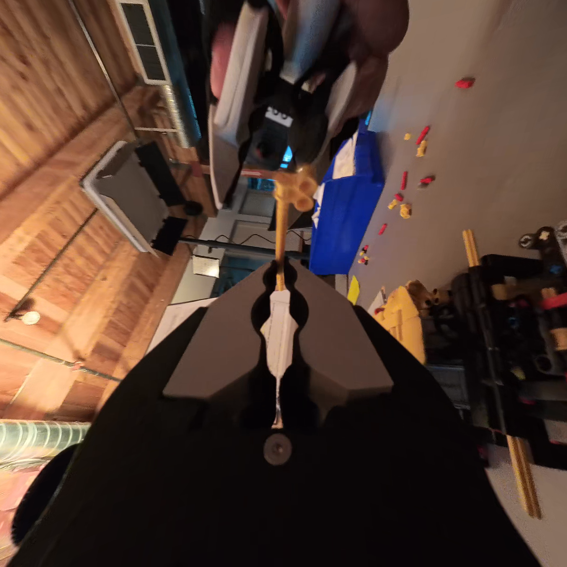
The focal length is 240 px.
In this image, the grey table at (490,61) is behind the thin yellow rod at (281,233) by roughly 7.1 centimeters.
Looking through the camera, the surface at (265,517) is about 4.1 centimeters away.
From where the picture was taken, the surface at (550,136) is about 13.1 centimeters away.
